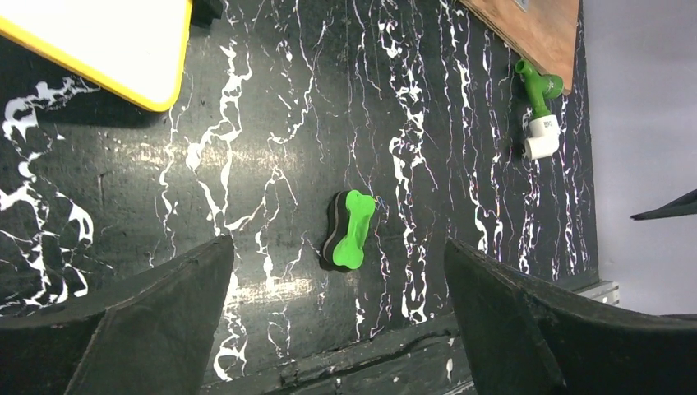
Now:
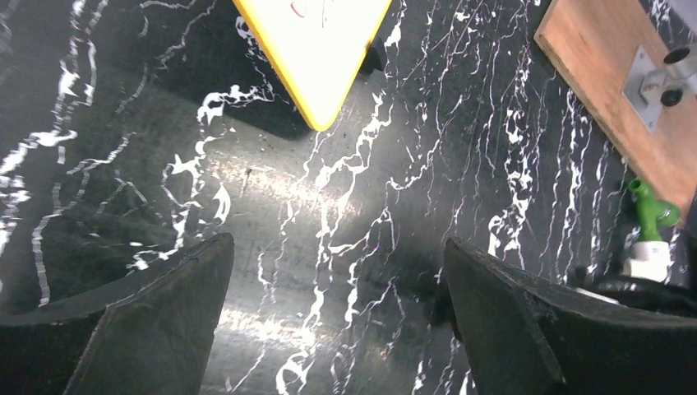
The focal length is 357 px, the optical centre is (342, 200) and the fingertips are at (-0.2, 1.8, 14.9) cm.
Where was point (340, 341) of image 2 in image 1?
[269, 310]
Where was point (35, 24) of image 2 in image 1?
out of view
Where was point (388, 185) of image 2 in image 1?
[270, 142]
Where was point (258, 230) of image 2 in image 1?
[138, 236]
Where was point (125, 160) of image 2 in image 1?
out of view
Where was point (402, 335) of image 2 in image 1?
[331, 281]
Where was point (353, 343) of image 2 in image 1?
[282, 308]
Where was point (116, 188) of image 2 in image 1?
out of view
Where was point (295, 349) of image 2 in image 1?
[223, 335]
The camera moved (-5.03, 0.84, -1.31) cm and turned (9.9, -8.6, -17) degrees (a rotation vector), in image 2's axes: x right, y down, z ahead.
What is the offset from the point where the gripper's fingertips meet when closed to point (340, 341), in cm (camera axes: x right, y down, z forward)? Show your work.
In image 1: (269, 310)
Lens distortion: small
With the camera's turn undone = (269, 310) rotated by (-9.9, 8.6, 17) degrees = (281, 357)
Shift in x = 281 - 340 = -59 px
Pixels from centre = 281 - 342 = -61 px
Depth = (focal length * move right - pixels from centre * move ahead) / shift = (357 * (-5.03) - (-61) * (-1.31)) / (-59) = (-1795.71 - 79.91) / (-59) = -1875.62 / (-59) = 31.8 cm
Right of the camera = (x - centre x) * depth / focal length = (340 - 342) * 31.8 / 357 = -0.2 cm
Down from the camera = (y - centre y) * depth / focal length = (341 - 200) * 31.8 / 357 = 12.6 cm
Offset = (right, down, depth) - fingertips = (-0.2, 12.6, 31.8) - (-0.2, 1.8, 14.9) = (0.0, 10.8, 16.9) cm
Is that point where the fingertips would close? no
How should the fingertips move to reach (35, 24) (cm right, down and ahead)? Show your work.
In image 1: out of view, so can't triangulate
Estimated depth ~ 22.7 cm
Right of the camera ~ -19.8 cm
Down from the camera ~ -11.4 cm
Offset = (right, down, depth) - fingertips = (-19.8, -11.4, 22.7) - (-0.2, 1.8, 14.9) = (-19.6, -13.2, 7.8) cm
Is that point where the fingertips would close? no
